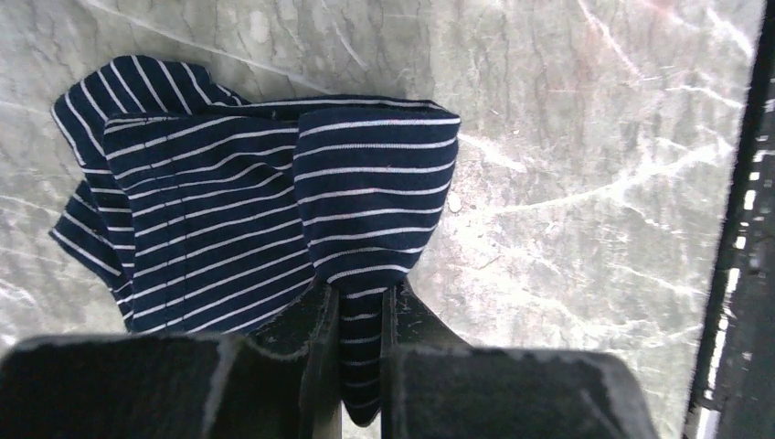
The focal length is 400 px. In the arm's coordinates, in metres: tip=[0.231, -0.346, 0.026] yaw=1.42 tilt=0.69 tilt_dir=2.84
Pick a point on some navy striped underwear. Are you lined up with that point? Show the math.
Navy striped underwear: pixel (248, 201)
Spot straight below the gripper: (367, 255)
Gap right in the image ≈ -0.043 m
Gap up in the image ≈ 0.026 m
Image right, in the arm's axes = (cos(yaw), sin(yaw)) = (cos(1.42), sin(1.42)) = (0.150, 0.989)
Image up, in the arm's axes = (-sin(yaw), cos(yaw)) = (-0.989, 0.150)
Move = gap right * image right + gap up * image up = -0.043 * (0.150, 0.989) + 0.026 * (-0.989, 0.150) = (-0.032, -0.039) m
Target = tip + move = (0.231, -0.346) + (-0.032, -0.039) = (0.199, -0.385) m
Length of the move = sqrt((-0.032)^2 + (-0.039)^2) = 0.050 m
Lined up (within 0.02 m)? 0.050 >= 0.02, so no
